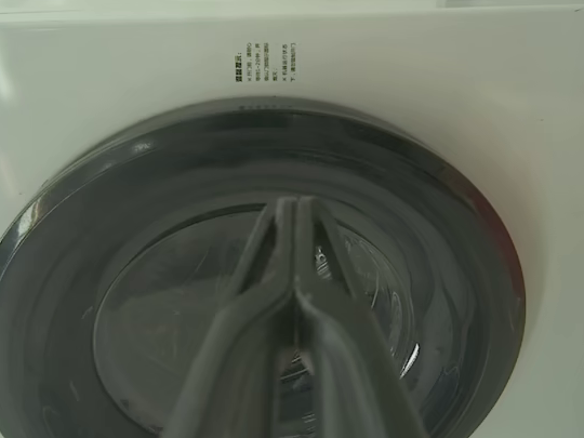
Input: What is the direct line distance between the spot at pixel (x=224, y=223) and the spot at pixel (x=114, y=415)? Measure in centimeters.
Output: 22.1 centimeters
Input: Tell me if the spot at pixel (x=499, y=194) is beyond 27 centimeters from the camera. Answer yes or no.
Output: yes
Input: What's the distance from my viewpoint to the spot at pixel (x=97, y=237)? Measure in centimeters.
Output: 41.1 centimeters
